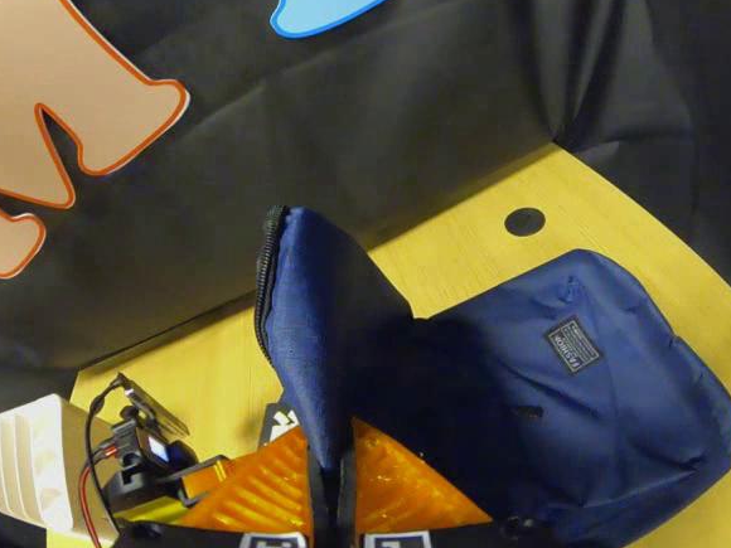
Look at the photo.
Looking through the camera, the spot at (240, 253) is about 526 millimeters away.
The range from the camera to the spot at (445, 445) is 275 millimeters.
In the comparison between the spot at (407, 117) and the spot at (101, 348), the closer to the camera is the spot at (407, 117).
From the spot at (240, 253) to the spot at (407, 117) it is 296 millimeters.
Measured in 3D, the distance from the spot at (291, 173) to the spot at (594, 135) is 473 millimeters.
